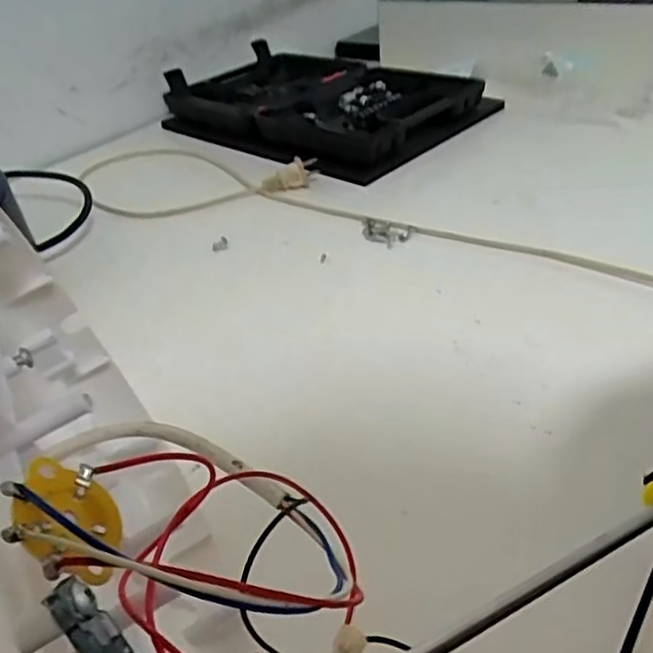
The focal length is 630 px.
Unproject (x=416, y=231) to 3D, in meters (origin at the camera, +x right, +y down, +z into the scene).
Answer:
(0.072, -0.076, 0.509)

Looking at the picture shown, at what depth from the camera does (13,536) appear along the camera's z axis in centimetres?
13.0

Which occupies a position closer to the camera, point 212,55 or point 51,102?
point 51,102

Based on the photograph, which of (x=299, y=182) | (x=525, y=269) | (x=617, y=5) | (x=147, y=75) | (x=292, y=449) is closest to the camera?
(x=292, y=449)

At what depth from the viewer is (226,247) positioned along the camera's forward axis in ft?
1.746

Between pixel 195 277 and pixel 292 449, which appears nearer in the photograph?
pixel 292 449

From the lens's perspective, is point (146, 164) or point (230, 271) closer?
point (230, 271)

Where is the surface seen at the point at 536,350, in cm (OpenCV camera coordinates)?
(12.5, 1.4, 37.8)

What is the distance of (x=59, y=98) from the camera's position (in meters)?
0.728

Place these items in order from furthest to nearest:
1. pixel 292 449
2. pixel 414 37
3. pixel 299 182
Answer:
1. pixel 414 37
2. pixel 299 182
3. pixel 292 449

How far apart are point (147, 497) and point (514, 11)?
0.727 metres

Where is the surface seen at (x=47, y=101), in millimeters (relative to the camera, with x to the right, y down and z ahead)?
(-318, -256, 718)

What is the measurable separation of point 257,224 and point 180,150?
0.784 feet

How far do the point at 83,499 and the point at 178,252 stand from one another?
1.342 feet

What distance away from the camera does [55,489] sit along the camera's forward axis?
145mm

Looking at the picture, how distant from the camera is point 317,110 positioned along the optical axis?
0.721m

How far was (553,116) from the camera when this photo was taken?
2.276 ft

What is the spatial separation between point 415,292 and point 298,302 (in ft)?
0.276

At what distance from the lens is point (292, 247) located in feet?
1.712

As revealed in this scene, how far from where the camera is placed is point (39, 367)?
259mm

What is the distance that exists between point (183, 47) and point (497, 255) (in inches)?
23.04

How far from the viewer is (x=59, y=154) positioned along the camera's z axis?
75.0 cm

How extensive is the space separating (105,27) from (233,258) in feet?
1.393
